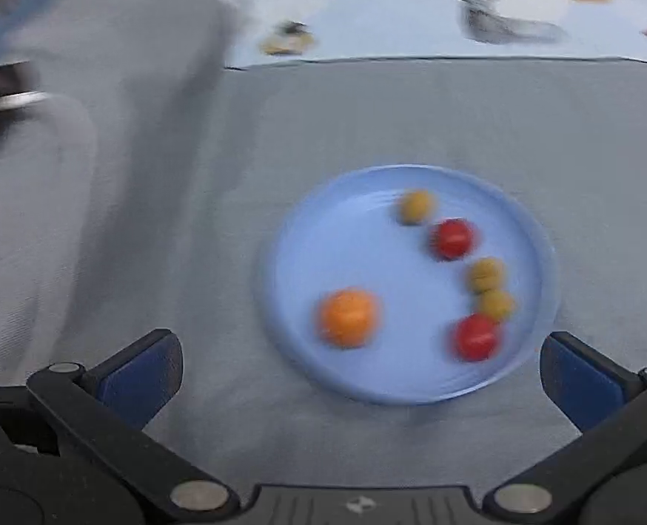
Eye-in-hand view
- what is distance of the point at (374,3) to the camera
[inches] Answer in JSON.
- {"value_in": 24.5}
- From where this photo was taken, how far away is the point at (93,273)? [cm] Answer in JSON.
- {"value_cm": 31.3}
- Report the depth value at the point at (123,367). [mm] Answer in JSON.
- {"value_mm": 113}
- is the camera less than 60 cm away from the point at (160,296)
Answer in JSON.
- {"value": true}
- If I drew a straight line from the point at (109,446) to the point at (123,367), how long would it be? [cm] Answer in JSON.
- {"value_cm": 4.1}
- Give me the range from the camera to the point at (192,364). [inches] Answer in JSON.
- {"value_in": 14.6}
